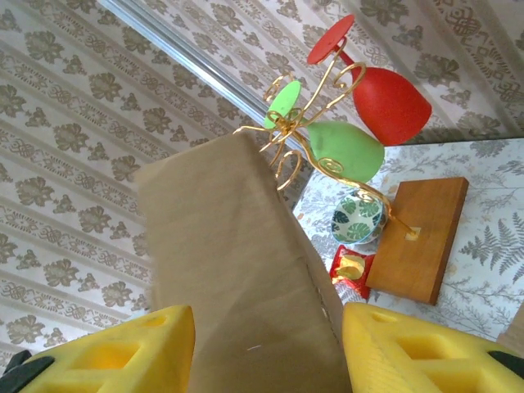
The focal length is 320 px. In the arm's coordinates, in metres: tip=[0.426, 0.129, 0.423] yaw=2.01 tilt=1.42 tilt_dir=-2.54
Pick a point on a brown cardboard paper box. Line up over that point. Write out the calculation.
Brown cardboard paper box: pixel (235, 258)
Where the gripper would land: (305, 336)
Offset right in the image ~ -0.008 m
Offset up in the image ~ 0.025 m
Image right, in the arm's axes = (cos(yaw), sin(yaw)) = (cos(2.01), sin(2.01)) = (-0.425, 0.905)
Image up, in the arm's axes = (-sin(yaw), cos(yaw)) = (-0.905, -0.425)
Move = offset right * image right + offset up * image up = -0.008 * (-0.425, 0.905) + 0.025 * (-0.905, -0.425) = (-0.019, -0.018) m
New position = tip + move = (0.426, 0.129) + (-0.019, -0.018) = (0.407, 0.111) m
Length of the move = sqrt((-0.019)**2 + (-0.018)**2) = 0.026 m
Lined up before the move (within 0.02 m)? 0.026 >= 0.02, so no
